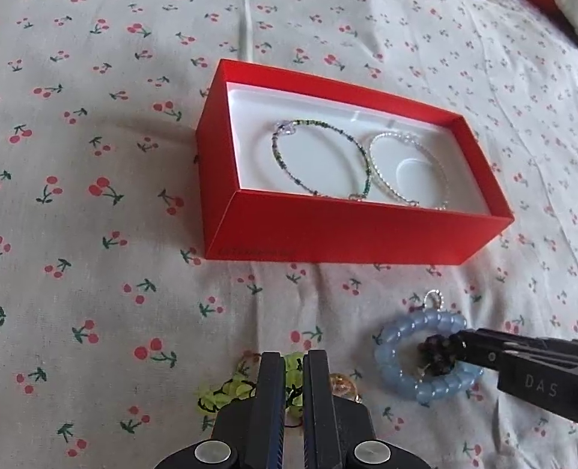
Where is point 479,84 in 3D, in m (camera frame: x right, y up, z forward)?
(0.219, 0.175, 0.458)

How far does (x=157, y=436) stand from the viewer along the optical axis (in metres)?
0.167

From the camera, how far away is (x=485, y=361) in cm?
21.3

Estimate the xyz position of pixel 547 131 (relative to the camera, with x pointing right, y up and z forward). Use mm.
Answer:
(314, 128, 464)

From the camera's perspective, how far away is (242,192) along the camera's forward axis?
7.27 inches

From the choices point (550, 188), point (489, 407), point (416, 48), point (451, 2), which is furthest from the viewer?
point (451, 2)

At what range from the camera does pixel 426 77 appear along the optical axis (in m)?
0.411

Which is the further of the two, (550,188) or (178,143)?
(550,188)

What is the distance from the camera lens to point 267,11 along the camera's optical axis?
37.0 cm

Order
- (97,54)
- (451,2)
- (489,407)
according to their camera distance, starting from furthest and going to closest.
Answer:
(451,2) > (97,54) > (489,407)

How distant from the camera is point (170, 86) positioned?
27.6 cm

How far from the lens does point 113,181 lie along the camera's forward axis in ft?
0.728

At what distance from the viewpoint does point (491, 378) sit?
247 mm

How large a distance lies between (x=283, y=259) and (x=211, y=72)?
0.147 metres

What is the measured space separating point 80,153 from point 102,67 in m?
0.083

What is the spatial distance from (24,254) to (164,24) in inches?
8.34

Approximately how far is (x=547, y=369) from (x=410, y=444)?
8.6 centimetres

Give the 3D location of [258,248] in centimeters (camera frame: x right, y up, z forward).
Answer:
(-1.6, -0.7, 22.4)

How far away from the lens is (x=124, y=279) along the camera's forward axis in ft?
0.647

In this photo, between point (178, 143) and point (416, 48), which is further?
point (416, 48)

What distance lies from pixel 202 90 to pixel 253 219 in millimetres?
129

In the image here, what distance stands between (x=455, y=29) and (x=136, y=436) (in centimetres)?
52.6

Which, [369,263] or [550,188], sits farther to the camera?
[550,188]
